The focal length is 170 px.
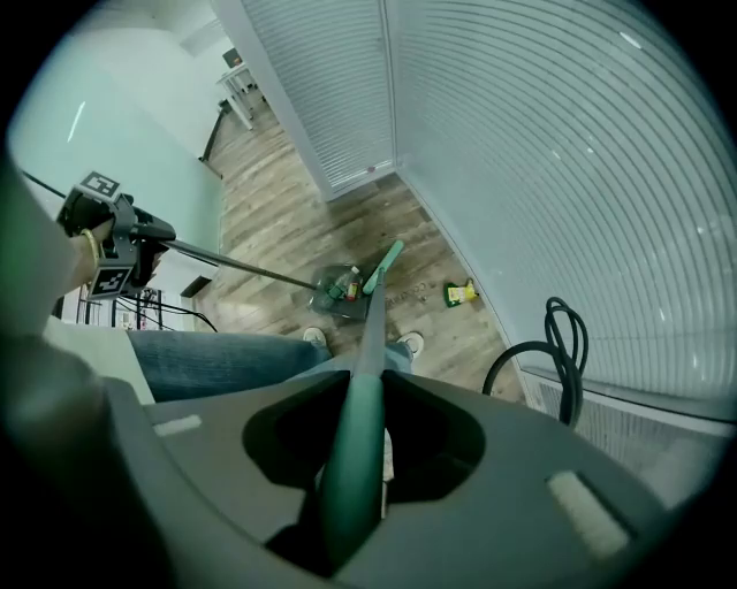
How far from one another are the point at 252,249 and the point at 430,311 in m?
1.153

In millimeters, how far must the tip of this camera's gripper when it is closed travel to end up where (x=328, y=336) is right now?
779

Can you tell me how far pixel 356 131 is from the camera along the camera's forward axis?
2.214ft

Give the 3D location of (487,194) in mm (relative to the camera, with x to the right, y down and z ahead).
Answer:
(400, -313, 484)

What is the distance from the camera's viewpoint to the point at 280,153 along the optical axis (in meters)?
1.233

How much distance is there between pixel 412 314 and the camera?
80.4 cm

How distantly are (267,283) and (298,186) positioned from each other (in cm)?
71.0

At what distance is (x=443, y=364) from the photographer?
737mm

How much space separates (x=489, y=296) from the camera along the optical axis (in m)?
0.723

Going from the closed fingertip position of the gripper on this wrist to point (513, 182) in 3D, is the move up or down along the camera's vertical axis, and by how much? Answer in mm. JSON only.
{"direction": "up", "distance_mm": 351}

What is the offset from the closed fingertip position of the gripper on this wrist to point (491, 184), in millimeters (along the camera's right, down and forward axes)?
(399, -384, 341)

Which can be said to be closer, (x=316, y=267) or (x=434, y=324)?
(x=434, y=324)

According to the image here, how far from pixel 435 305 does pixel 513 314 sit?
0.347 metres

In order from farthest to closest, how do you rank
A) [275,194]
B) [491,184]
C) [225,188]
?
[225,188], [275,194], [491,184]

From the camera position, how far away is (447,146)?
1.717ft

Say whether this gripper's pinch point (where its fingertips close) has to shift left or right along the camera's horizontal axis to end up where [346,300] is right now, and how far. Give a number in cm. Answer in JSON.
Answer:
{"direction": "left", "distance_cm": 10.9}

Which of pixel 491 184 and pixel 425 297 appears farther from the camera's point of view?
pixel 425 297

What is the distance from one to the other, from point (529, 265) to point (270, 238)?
1.319 meters

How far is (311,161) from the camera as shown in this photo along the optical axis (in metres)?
0.720

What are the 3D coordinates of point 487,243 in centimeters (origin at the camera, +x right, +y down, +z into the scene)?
(46.9, -17.4, 60.5)

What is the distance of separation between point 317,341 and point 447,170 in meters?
0.947

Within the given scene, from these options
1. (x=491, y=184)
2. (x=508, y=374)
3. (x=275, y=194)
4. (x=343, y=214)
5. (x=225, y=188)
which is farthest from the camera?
(x=225, y=188)

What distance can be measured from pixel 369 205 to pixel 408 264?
426 mm

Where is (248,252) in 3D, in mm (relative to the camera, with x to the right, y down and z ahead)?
(-819, -234, 1029)

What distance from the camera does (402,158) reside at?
0.869 meters

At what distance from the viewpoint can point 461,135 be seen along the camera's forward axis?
0.431 meters
